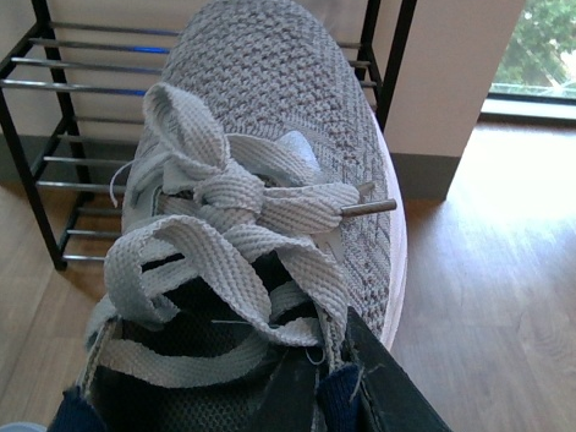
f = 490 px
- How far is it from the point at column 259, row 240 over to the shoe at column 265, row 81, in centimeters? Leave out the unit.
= 6.8
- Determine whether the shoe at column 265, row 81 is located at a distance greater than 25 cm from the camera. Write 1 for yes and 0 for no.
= 0
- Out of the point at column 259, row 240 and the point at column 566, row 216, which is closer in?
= point at column 259, row 240
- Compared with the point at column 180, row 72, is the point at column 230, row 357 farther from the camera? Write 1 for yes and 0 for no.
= 0
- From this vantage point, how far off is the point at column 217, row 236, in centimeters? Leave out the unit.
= 8.4
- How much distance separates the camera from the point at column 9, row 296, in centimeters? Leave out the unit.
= 76.1
